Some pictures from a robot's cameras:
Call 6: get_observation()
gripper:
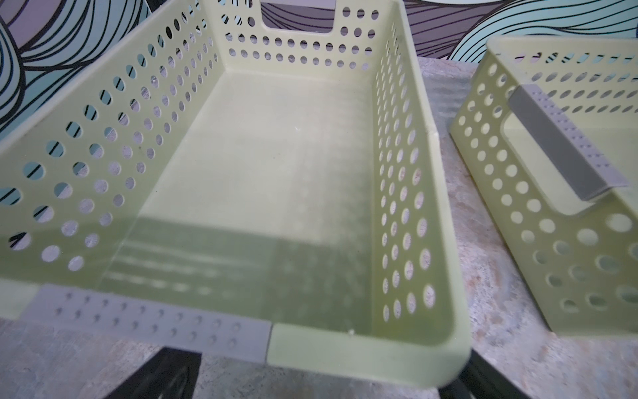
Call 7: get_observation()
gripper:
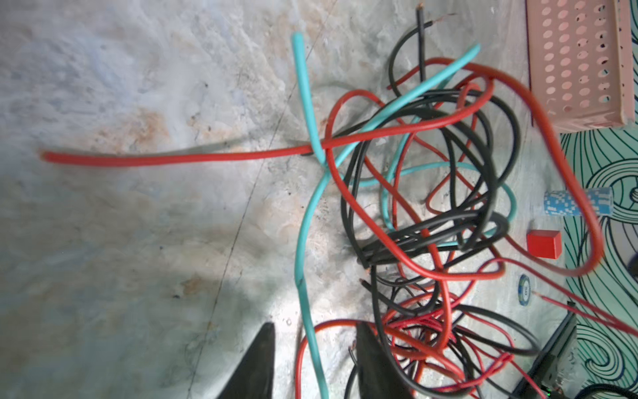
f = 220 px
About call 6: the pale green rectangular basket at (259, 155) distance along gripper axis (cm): 15.1
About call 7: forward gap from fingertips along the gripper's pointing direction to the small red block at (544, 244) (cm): 19.2
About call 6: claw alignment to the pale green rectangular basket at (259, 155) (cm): left: 5.4 and up: 3.0
